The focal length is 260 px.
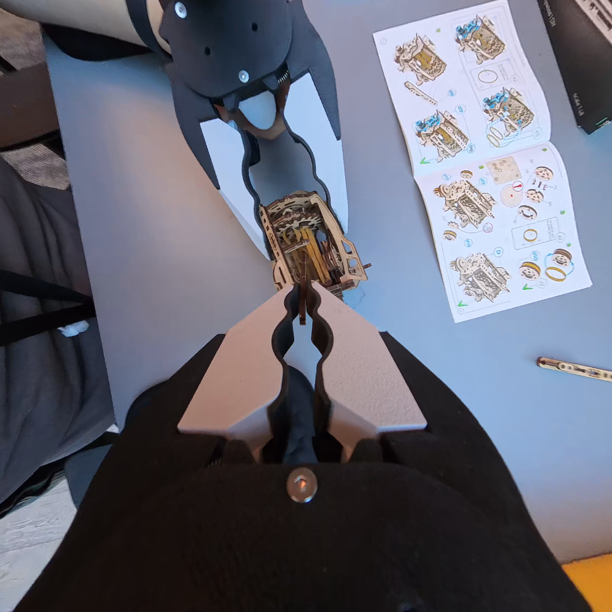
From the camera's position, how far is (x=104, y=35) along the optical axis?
0.25m

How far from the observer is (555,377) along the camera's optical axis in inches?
10.09

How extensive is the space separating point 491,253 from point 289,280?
212 mm

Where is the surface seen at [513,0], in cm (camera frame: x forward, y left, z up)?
(26.2, -21.2, 31.3)

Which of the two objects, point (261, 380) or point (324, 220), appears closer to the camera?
point (261, 380)

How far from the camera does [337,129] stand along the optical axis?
6.67 inches

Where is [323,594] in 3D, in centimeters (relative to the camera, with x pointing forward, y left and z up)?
(3.8, -0.3, -4.3)

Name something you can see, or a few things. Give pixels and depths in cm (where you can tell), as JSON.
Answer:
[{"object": "model", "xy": [308, 241], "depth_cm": 18.7}, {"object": "strip", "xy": [302, 306]}]

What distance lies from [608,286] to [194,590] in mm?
392

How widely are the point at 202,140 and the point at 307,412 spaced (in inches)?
9.13

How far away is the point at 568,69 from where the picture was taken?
0.836ft

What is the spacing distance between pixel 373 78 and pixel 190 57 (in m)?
0.20

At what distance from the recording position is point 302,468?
53 mm

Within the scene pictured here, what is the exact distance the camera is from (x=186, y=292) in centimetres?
25.9

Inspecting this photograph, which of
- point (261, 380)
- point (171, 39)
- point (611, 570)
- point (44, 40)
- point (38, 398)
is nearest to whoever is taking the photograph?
point (261, 380)

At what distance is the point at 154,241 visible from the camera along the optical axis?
0.26m

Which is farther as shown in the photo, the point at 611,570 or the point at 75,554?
the point at 611,570

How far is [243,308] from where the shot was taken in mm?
259
